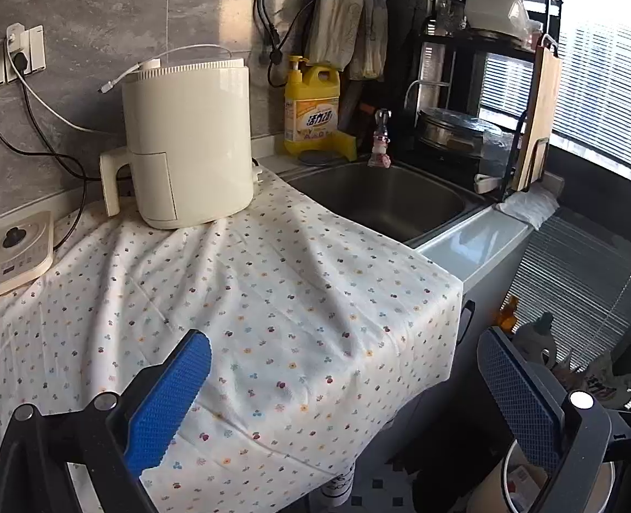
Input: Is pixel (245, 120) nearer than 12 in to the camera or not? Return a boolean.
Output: False
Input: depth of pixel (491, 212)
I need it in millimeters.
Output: 595 mm.
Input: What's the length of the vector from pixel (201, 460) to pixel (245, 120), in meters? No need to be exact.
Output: 0.46 m.
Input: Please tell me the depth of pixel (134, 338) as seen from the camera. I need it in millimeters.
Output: 335 mm.
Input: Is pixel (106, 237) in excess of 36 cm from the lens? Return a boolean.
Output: True
